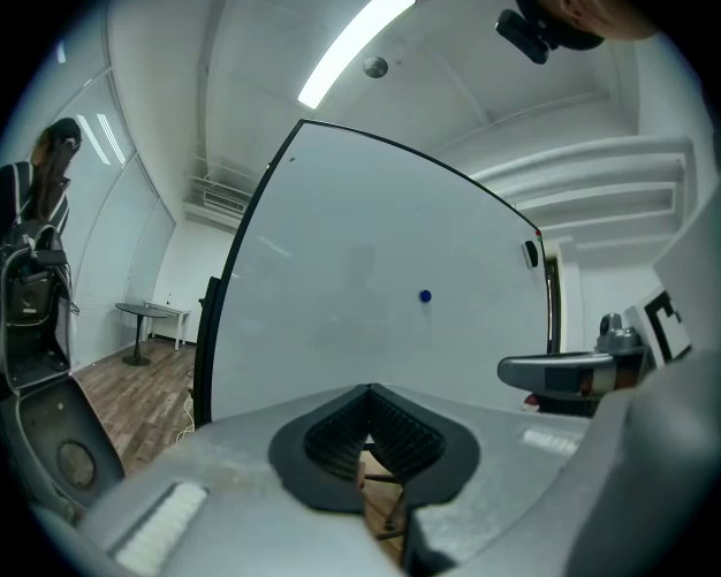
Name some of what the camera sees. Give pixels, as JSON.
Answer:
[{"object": "long ceiling light", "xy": [353, 48]}]

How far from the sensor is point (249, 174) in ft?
7.669

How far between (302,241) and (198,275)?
3781mm

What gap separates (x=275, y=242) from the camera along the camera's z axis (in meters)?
0.343

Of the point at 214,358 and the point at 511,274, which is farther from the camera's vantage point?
the point at 511,274

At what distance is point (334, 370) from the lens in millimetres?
326

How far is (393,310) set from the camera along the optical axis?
37.7cm

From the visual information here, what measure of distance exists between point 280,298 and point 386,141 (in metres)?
0.590

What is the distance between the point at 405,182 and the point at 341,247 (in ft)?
0.963

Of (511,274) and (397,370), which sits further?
(511,274)

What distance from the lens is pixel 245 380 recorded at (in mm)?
280

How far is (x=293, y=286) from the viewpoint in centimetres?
33.7

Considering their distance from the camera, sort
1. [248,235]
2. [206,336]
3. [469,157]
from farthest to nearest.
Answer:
1. [469,157]
2. [248,235]
3. [206,336]

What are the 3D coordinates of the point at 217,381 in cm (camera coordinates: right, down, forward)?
(-28.7, 18.5, 26.3)

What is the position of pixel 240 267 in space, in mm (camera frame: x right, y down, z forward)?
(-247, -44, 316)

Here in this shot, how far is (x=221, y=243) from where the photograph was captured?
3031 millimetres

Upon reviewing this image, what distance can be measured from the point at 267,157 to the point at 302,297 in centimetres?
291.2

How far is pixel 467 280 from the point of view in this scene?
1.468 ft
